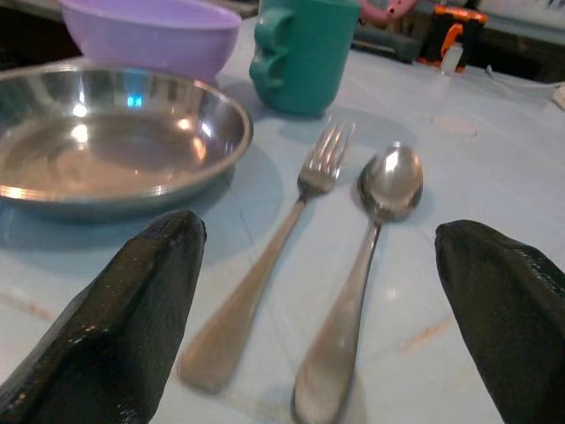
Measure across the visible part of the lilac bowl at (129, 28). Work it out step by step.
Actual size ≈ 12.9 cm
Opposite edges: (63, 17), (234, 46)
Apparent size = √((234 - 63)² + (46 - 17)²) = 173 px
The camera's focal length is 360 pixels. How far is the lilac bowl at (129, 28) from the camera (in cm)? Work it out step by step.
Distance = focal length · actual size / apparent size = 360 · 12.9 / 173 = 26.8 cm
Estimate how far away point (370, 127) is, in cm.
34.0
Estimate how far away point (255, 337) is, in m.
0.140
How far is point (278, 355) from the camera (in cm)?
13.5
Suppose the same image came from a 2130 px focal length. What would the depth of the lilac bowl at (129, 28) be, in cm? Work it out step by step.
Distance = focal length · actual size / apparent size = 2130 · 12.9 / 173 = 158.8 cm
